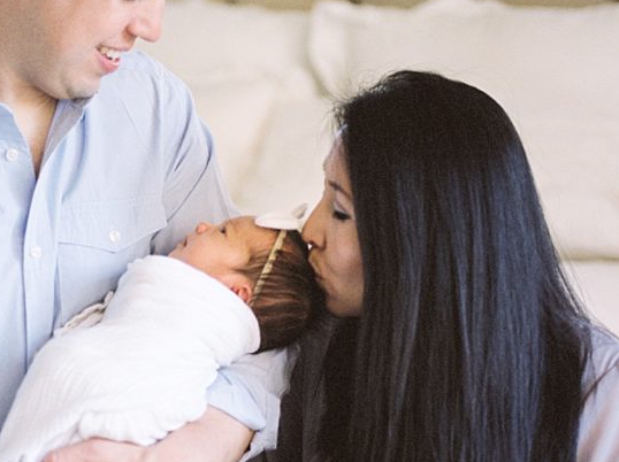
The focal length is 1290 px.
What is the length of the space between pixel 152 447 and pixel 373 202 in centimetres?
28

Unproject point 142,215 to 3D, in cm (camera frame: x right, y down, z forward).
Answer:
(-17, -2, 132)

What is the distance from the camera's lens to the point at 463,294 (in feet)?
3.67

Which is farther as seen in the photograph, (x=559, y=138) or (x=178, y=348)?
(x=559, y=138)

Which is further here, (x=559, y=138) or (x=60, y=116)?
(x=559, y=138)

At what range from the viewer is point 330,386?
128cm

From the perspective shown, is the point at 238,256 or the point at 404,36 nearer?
the point at 238,256

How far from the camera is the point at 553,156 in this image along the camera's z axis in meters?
2.17

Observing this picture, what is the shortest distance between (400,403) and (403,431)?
0.03m

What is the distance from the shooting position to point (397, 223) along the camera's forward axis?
44.2 inches

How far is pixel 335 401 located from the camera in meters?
1.27

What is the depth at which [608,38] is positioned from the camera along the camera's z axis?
2270 millimetres

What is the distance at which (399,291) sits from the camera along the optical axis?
113cm

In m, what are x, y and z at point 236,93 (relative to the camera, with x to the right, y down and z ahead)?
(-0.14, -0.26, 2.43)

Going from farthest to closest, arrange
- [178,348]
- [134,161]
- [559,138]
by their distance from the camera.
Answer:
[559,138], [134,161], [178,348]

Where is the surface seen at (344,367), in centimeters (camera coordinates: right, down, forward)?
(3, 13, 127)

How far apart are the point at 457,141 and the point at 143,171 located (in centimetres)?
37

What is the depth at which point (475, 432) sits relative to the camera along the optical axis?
1127 mm

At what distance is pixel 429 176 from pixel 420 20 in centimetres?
139

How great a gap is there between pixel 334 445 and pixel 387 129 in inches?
12.9

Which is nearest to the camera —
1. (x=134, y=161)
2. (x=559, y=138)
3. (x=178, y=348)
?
(x=178, y=348)

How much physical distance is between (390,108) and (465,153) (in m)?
0.08

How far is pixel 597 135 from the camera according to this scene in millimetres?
2179
